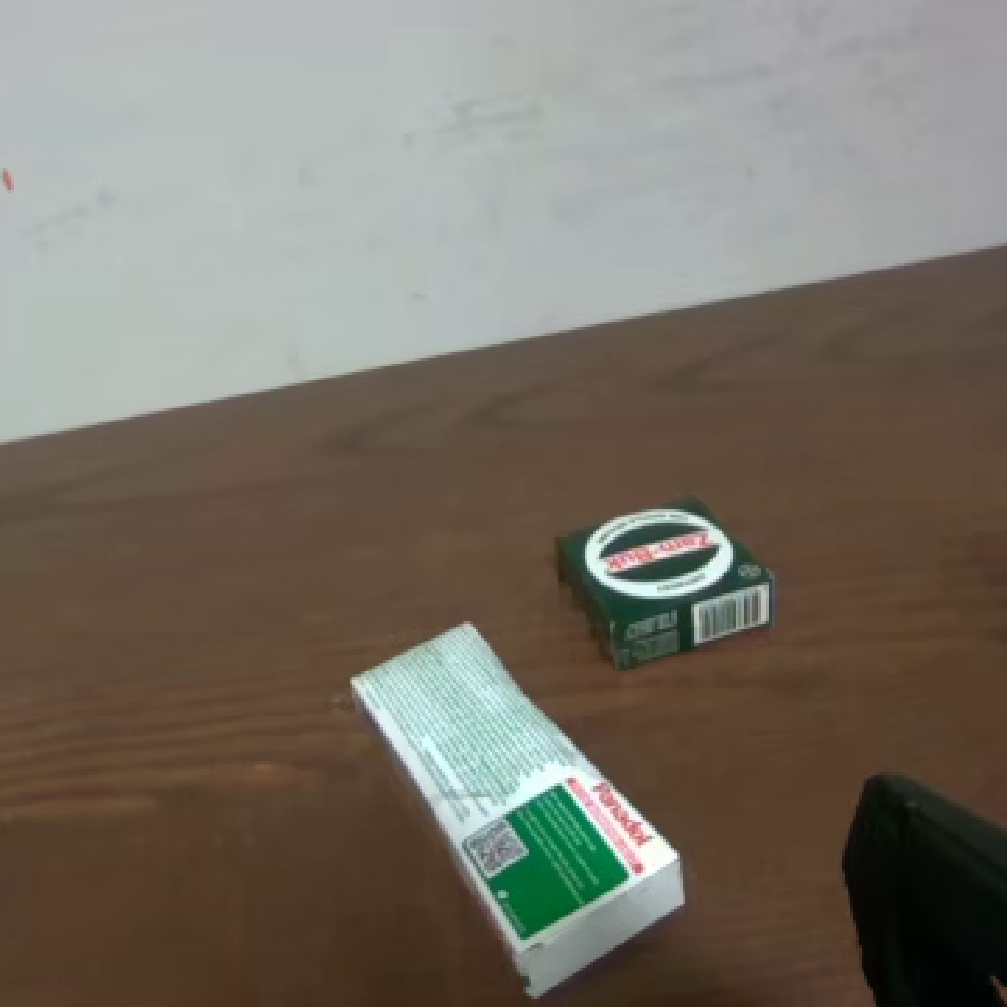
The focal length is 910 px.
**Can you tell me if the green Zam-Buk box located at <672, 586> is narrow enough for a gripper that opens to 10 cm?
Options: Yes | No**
Yes

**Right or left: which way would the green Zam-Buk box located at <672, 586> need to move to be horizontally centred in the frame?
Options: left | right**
left

